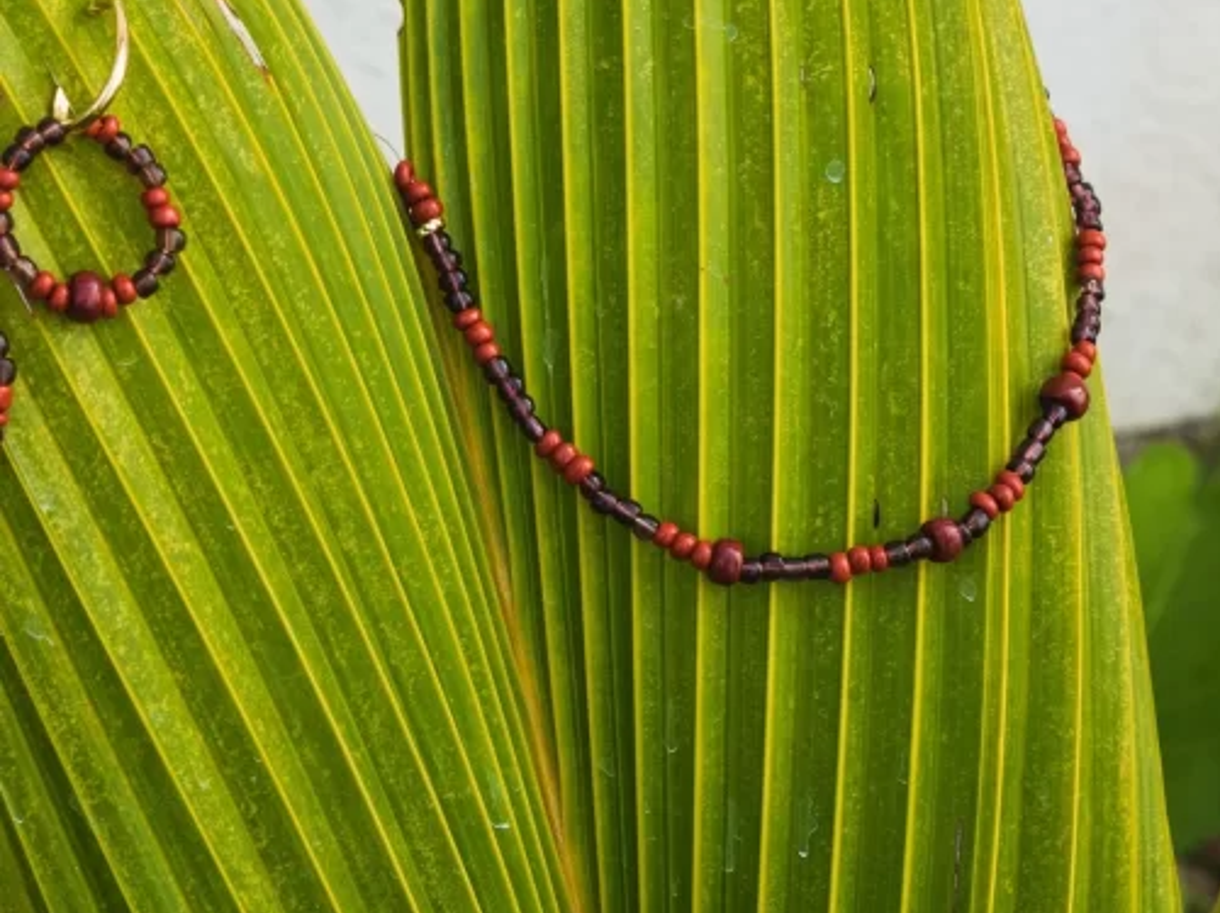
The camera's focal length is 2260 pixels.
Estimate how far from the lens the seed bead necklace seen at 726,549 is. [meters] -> 0.372 m
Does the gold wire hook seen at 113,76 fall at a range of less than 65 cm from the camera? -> Yes
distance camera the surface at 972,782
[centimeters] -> 37.7 cm
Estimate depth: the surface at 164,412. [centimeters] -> 33.7 cm
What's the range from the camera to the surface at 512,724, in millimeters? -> 373 mm
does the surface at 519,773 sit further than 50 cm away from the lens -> No
